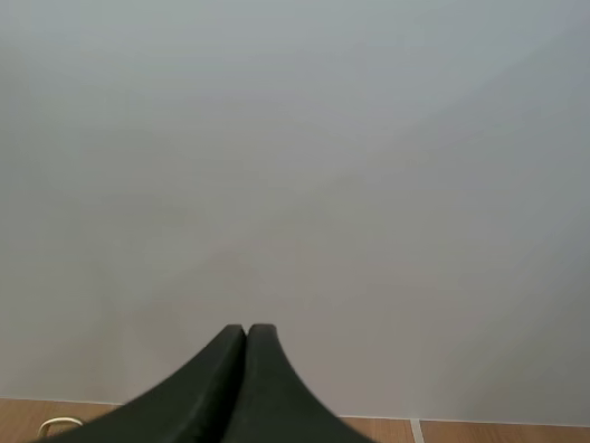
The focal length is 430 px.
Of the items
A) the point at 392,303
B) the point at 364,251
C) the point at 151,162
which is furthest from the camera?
the point at 392,303

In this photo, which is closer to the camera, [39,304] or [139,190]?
[139,190]

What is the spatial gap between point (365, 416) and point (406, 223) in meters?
0.293

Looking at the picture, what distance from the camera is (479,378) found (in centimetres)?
53.3

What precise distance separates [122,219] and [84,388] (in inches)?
10.87

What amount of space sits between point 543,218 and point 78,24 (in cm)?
46.5

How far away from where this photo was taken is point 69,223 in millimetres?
453

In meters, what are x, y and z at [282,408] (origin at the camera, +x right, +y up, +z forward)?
(-0.002, -0.030, 0.069)

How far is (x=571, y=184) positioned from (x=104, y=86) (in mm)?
445

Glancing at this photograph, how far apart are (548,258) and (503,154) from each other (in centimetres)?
13.4

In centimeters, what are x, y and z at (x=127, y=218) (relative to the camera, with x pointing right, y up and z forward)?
(-17.3, 0.3, 44.8)

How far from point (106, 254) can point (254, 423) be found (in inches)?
17.85

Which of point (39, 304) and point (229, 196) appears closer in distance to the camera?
point (229, 196)

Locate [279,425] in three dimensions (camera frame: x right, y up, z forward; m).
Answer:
(-0.002, -0.029, 0.062)

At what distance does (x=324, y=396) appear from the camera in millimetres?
558

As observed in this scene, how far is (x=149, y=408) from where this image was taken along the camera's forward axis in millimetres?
68

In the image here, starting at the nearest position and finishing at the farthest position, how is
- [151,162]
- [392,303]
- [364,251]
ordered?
[151,162] < [364,251] < [392,303]

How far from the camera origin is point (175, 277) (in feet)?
1.577

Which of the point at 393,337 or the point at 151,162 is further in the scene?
the point at 393,337

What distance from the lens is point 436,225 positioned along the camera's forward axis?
1.436ft

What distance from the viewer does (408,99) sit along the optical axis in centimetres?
38.2

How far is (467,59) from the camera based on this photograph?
0.366 metres

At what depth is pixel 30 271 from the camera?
48.5cm
